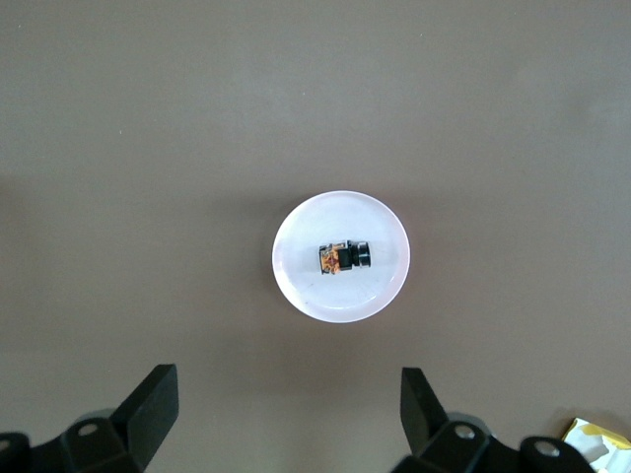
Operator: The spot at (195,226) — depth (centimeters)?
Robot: approx. 51.8cm
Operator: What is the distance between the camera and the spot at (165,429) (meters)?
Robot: approx. 0.140m
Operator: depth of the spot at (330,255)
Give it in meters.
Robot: approx. 0.501m
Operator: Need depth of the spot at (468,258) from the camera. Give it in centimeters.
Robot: approx. 53.6cm
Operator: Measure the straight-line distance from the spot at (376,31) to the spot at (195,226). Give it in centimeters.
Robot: approx. 34.1cm
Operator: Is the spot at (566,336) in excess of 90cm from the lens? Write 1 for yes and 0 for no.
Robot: 0
